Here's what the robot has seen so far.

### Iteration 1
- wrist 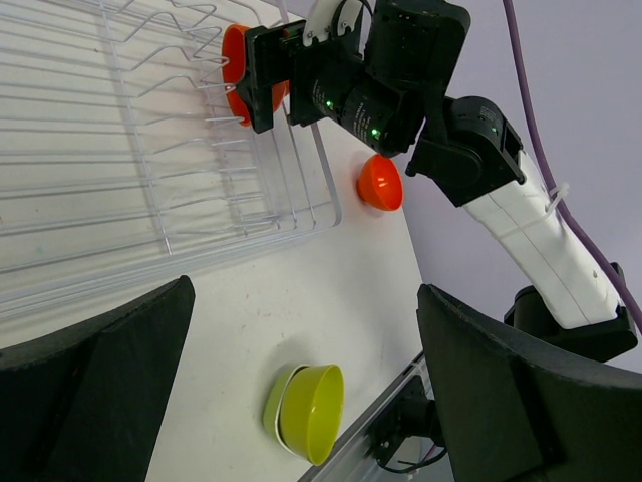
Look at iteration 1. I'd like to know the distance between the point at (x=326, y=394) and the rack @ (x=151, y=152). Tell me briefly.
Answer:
Straight line: 36.5 cm.

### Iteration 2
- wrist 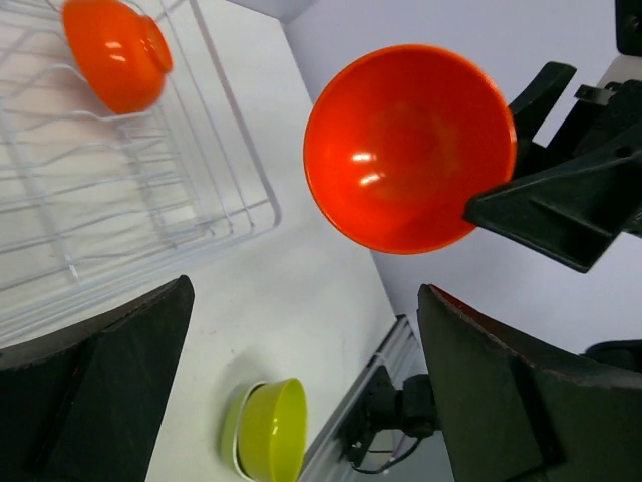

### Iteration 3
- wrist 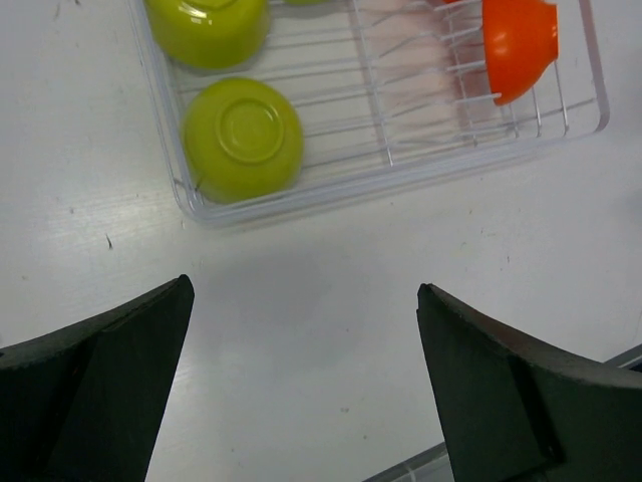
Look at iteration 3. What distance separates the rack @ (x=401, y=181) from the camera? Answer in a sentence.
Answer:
It's about 43.1 cm away.
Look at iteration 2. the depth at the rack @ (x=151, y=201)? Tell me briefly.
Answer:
Maybe 44.6 cm.
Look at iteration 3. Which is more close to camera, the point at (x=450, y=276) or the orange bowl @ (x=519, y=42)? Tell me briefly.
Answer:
Going with the orange bowl @ (x=519, y=42).
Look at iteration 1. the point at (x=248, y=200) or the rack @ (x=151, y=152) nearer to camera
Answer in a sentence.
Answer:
The closer one is the rack @ (x=151, y=152).
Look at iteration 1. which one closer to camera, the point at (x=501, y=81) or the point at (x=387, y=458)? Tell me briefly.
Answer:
Should be the point at (x=387, y=458).
